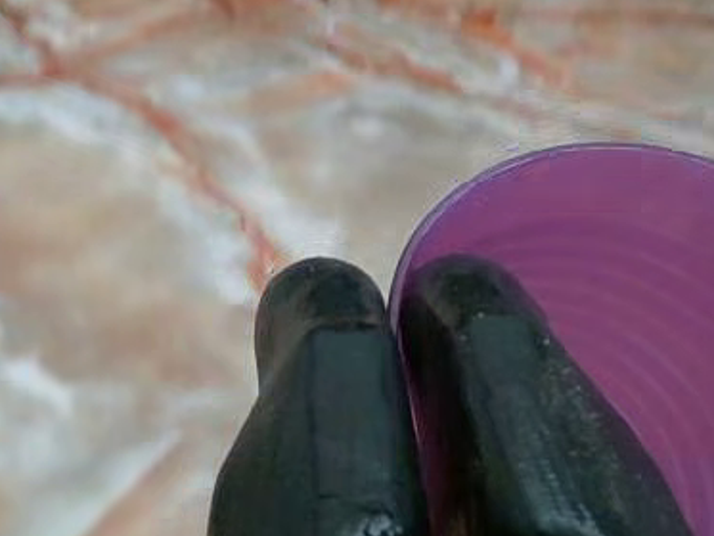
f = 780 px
<question>Pixel <251, 249> vs pixel <600, 58>: is the first one nearer the camera? Reply YES or NO.</question>
<answer>YES.</answer>
<question>Pixel <603, 305> vs pixel <492, 364>: is the first one nearer the camera? Reply YES or NO.</question>
<answer>NO.</answer>
<question>Pixel <316, 267> vs pixel <659, 291>: is the first one nearer the camera? Reply YES or NO.</question>
<answer>YES.</answer>
<question>How far from pixel <251, 249> is pixel <316, 267>?</question>
<answer>22.2 centimeters.</answer>
